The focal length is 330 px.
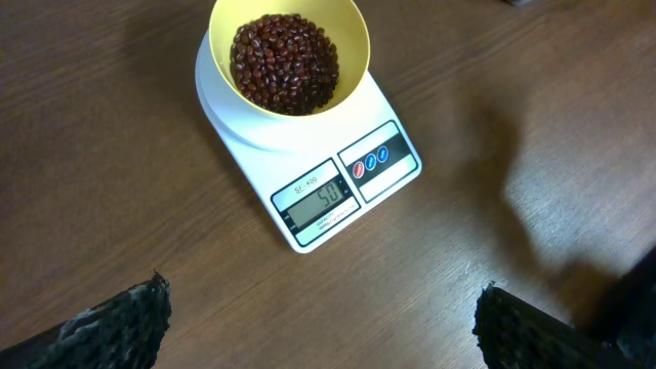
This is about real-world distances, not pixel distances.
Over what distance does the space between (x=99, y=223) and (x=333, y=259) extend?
207 millimetres

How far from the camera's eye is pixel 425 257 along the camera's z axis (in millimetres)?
341

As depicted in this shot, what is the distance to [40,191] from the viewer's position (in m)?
0.274

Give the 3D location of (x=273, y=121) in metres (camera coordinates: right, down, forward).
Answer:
(-0.046, -0.052, 0.273)

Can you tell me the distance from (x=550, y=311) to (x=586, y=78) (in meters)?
0.289

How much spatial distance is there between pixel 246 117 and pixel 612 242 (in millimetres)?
444

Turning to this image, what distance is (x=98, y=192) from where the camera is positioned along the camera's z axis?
284 millimetres

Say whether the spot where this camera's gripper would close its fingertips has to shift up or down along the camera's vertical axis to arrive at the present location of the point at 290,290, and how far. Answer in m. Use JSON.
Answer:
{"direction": "down", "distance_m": 0.064}

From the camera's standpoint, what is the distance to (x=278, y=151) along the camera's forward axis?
290 mm

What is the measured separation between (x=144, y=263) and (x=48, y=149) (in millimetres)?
126

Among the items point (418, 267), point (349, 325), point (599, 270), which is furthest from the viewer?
point (599, 270)

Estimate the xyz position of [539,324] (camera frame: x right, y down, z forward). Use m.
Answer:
(0.047, 0.031, 0.073)

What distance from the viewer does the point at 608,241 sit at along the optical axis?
0.394 meters

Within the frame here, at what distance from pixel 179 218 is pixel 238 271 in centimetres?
7.0

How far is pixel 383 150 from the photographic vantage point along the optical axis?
1.057 feet

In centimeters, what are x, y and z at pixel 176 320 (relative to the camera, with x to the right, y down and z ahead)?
(-13.2, 11.7, 28.6)

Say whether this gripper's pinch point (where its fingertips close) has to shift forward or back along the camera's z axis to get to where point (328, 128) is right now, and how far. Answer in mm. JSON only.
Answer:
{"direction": "forward", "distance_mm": 198}

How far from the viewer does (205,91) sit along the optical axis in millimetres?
277

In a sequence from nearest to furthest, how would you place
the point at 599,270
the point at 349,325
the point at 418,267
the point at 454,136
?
the point at 349,325, the point at 418,267, the point at 454,136, the point at 599,270

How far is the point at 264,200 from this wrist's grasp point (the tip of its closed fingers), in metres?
0.205

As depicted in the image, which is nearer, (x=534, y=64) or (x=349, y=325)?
(x=349, y=325)

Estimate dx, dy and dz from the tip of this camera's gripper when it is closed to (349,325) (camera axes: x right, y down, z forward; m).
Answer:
(0.020, 0.100, 0.222)

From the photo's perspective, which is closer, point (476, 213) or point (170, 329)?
point (170, 329)

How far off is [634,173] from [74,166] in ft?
2.024

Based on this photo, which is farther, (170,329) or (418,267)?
(418,267)

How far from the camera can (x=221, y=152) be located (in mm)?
309

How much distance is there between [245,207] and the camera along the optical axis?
30.8 centimetres
